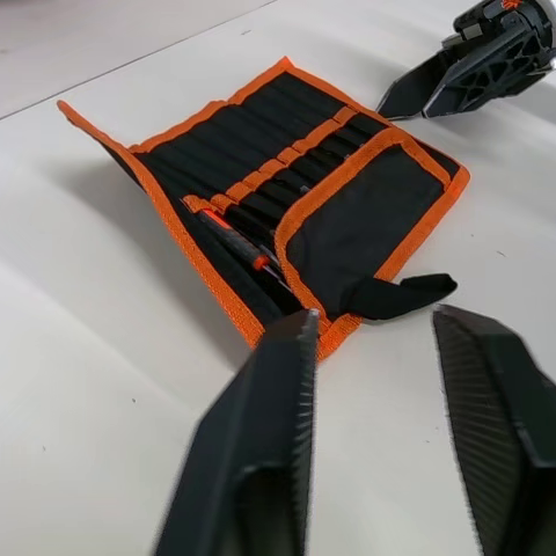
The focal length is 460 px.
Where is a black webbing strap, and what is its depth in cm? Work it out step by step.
Pixel: (377, 300)
Opposite edges: (341, 300), (448, 294)
Apparent size = √((448 - 341)² + (300 - 294)²) = 107 px
Real size ≈ 5.7 cm
Depth = focal length · real size / apparent size = 460 · 5.7 / 107 = 24.5 cm
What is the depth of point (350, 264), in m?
0.24
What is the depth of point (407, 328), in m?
0.23
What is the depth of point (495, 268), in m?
0.26
